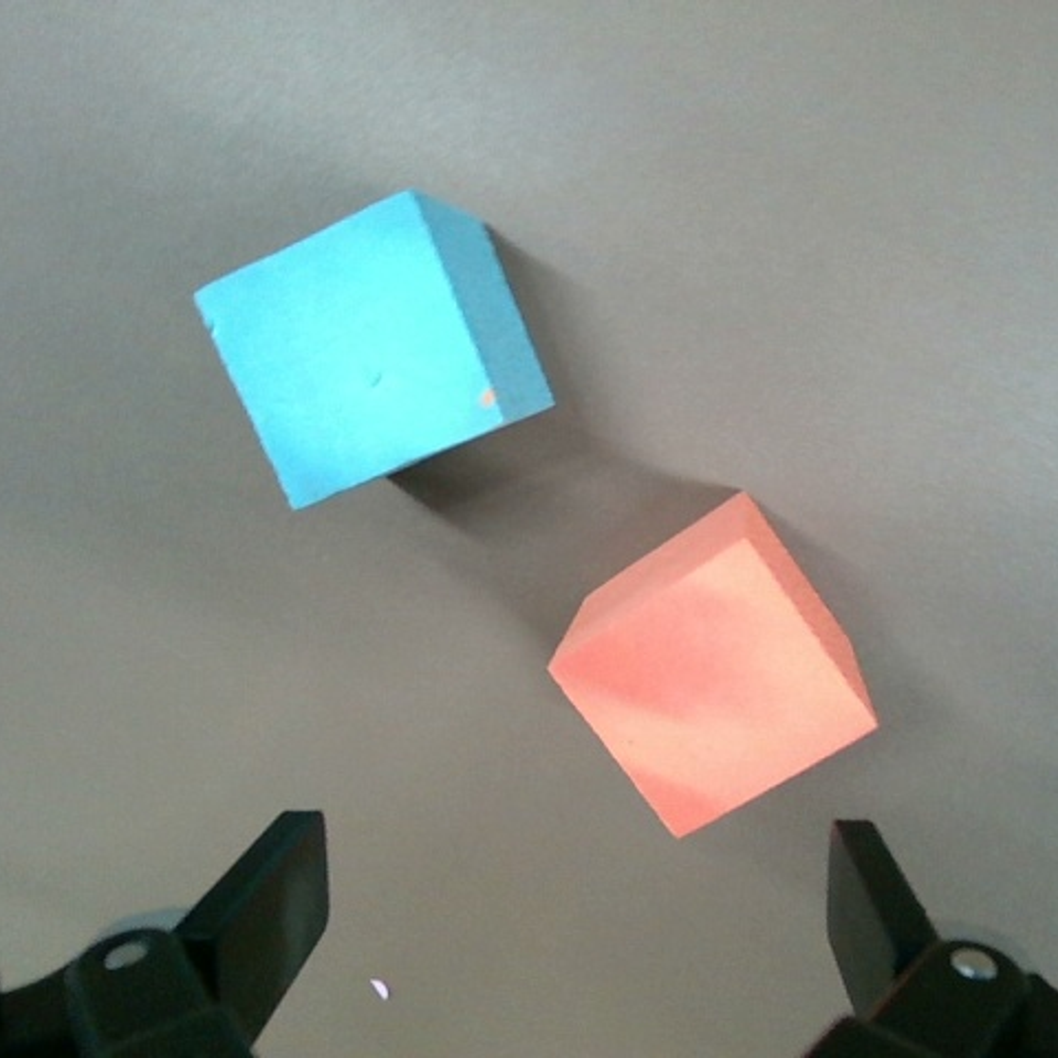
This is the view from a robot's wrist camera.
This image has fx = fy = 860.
The light blue block at (373,342) is roughly 0.078 m across.
